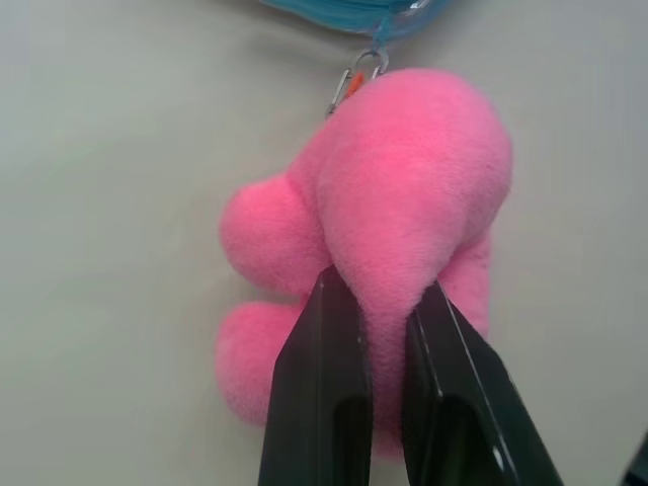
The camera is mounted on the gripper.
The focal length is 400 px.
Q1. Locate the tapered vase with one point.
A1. I don't see any tapered vase in this image.

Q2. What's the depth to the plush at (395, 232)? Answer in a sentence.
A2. The camera's distance to the plush at (395, 232) comes out to 7.0 cm.

